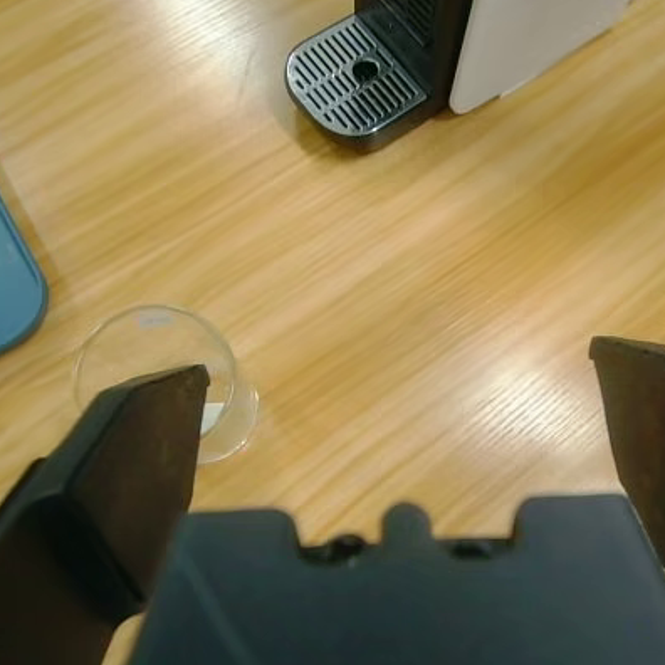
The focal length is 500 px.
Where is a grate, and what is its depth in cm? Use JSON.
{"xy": [345, 78], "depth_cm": 33.5}
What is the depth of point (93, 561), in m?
0.080
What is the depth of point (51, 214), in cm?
32.3
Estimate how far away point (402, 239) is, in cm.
34.5
